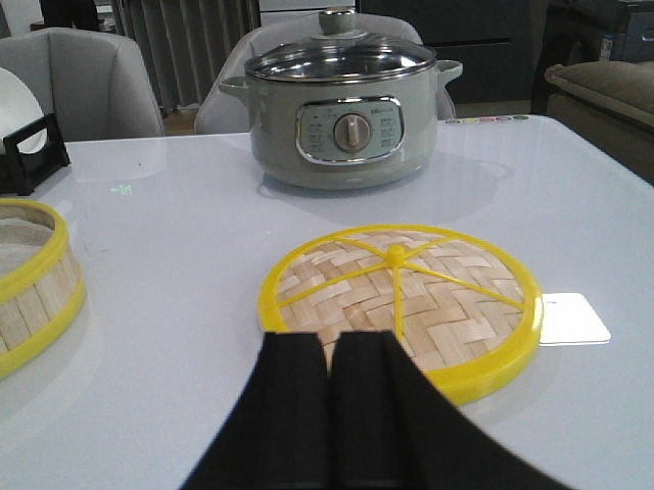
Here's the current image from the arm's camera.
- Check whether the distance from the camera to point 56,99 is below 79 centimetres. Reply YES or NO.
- NO.
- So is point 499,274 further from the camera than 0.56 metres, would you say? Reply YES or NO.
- NO.
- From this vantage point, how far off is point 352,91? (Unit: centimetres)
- About 54.0 centimetres.
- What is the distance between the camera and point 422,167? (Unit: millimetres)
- Roughly 683 millimetres from the viewpoint.
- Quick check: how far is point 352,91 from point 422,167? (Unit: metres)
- ~0.187 metres
